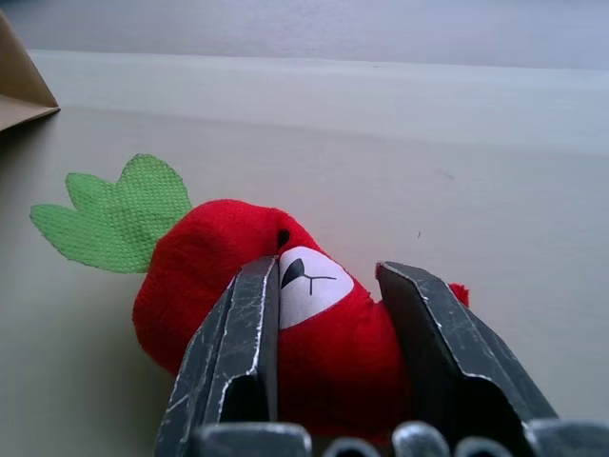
distance camera to the spot at pixel column 148, row 251: 11 centimetres.
camera range to the red chili plush toy at column 201, row 268: 10 centimetres.
the spot at pixel column 192, row 248 z distance from camera: 10 centimetres.
the spot at pixel column 466, row 365 depth: 6 centimetres.
the spot at pixel column 168, row 363 range from camera: 9 centimetres.
